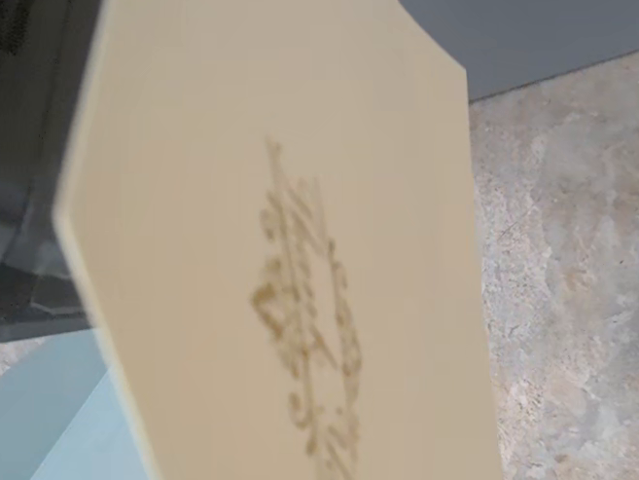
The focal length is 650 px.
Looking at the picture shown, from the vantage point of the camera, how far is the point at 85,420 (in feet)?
1.115

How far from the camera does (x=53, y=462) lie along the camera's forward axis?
1.101 ft

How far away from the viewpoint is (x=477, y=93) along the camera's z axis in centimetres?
35.5

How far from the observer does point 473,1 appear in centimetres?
37.3

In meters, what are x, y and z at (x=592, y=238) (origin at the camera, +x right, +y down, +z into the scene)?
(0.133, 0.002, 0.319)

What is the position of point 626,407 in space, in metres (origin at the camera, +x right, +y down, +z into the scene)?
(0.142, 0.073, 0.289)

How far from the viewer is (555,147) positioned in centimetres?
33.8

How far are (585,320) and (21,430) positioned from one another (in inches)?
11.11

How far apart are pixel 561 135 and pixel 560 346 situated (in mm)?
100

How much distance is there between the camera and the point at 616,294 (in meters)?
0.307

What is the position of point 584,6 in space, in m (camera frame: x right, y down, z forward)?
(0.136, -0.106, 0.359)

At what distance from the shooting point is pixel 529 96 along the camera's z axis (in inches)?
13.76

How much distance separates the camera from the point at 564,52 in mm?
353

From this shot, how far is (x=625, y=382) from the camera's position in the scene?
0.293 metres
